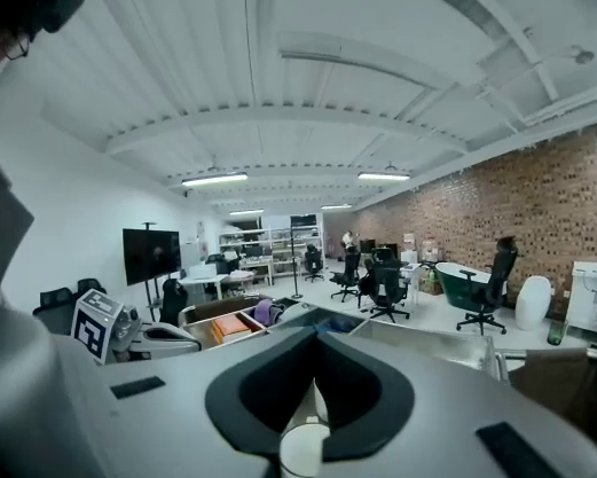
Camera-to-spot at pixel (331, 106) range?

Roughly 1.76 metres

Camera-to-spot at pixel (337, 103) range?

Roughly 1.71 metres

Camera-to-spot at pixel (417, 272) range?

Roughly 2.49 metres

Camera-to-spot at pixel (281, 214) range?

Roughly 5.13 metres

